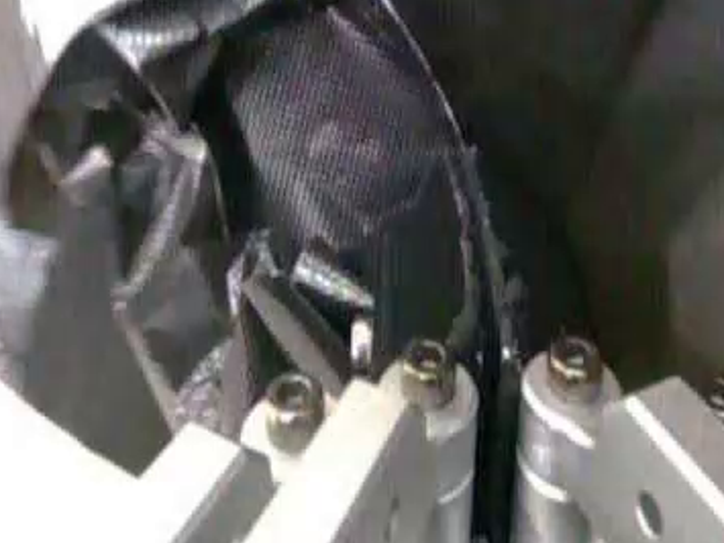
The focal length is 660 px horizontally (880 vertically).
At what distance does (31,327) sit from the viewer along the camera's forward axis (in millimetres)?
164

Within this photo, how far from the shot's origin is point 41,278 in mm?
159

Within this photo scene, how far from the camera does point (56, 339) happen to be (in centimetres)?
16.3

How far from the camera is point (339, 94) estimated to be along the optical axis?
5.20 inches

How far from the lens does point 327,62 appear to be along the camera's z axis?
132mm

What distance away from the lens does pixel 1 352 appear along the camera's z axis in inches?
6.68

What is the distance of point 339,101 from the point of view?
0.433 feet

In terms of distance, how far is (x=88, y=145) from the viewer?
0.445 ft

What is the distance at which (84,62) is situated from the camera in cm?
12.3
